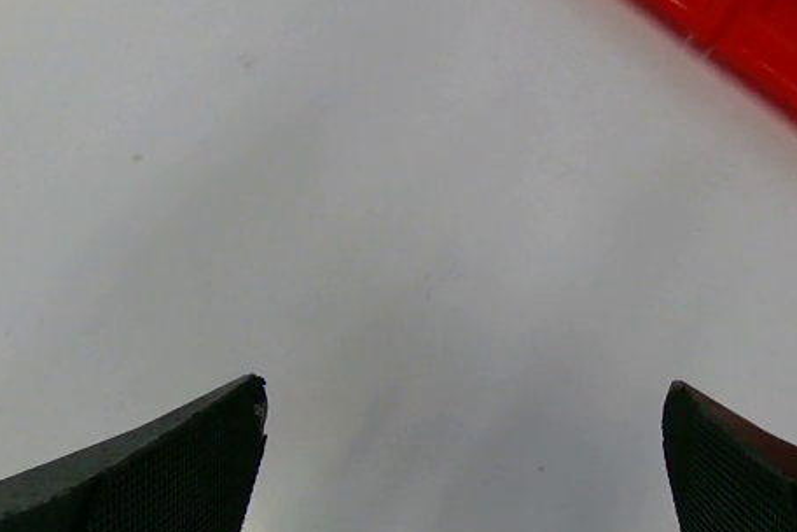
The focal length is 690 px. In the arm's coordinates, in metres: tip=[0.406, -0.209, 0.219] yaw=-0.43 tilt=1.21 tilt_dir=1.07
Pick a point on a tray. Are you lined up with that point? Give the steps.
Tray: pixel (754, 48)
Where the gripper would land, going straight down: (398, 472)
Offset right in the image ≈ 0.203 m
Offset up in the image ≈ 0.261 m
Image right, in the arm's axes = (cos(yaw), sin(yaw)) = (cos(-0.43), sin(-0.43)) = (0.909, -0.417)
Image up, in the arm's axes = (-sin(yaw), cos(yaw)) = (0.417, 0.909)
Move = offset right × image right + offset up × image up = 0.203 × (0.909, -0.417) + 0.261 × (0.417, 0.909) = (0.293, 0.153) m
New position = tip + move = (0.406, -0.209) + (0.293, 0.153) = (0.699, -0.056) m
Length of the move = √(0.293² + 0.153²) = 0.331 m
Lined up (within 0.02 m)? 0.331 ≥ 0.02, so no
